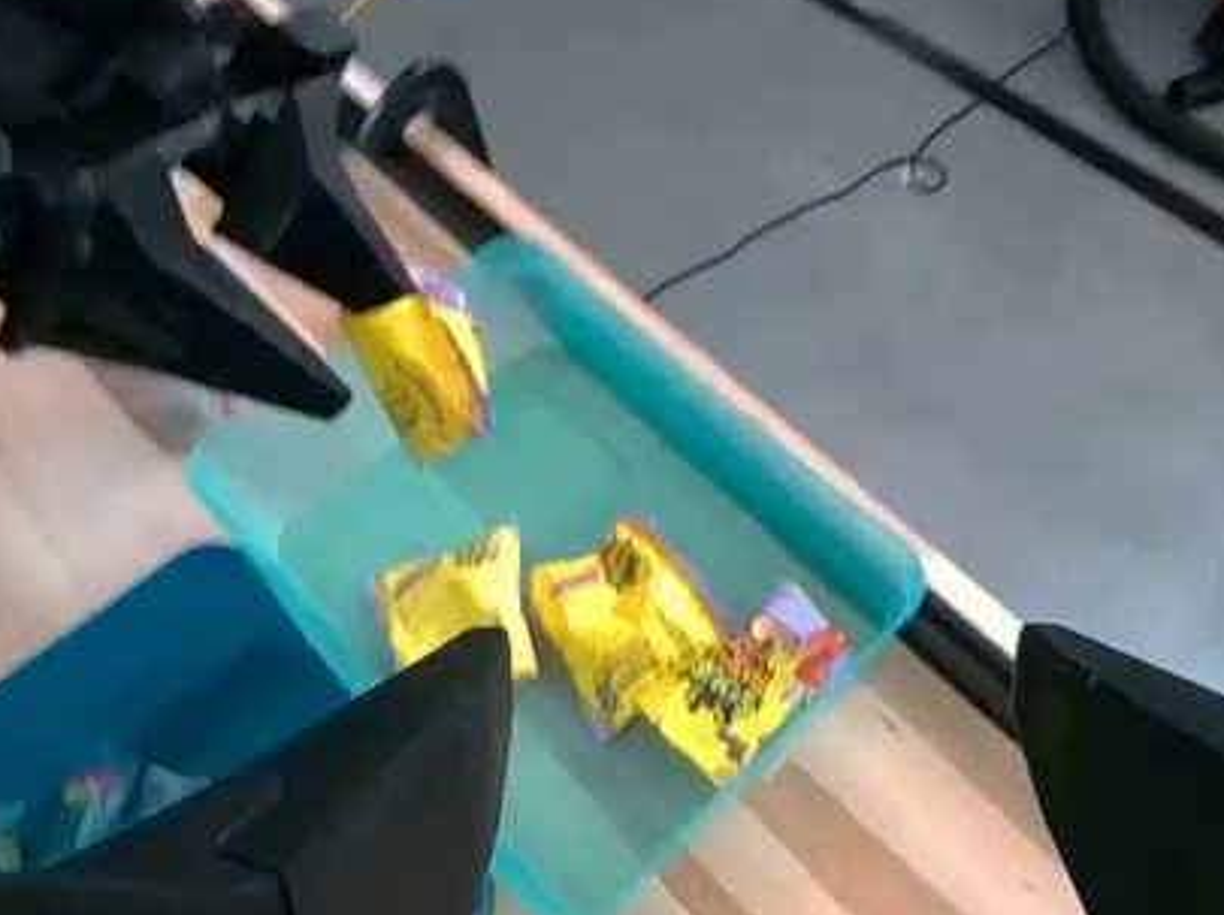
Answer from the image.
The breadth of the yellow candy packet is about 4 centimeters.
The depth at the yellow candy packet is 29 centimeters.
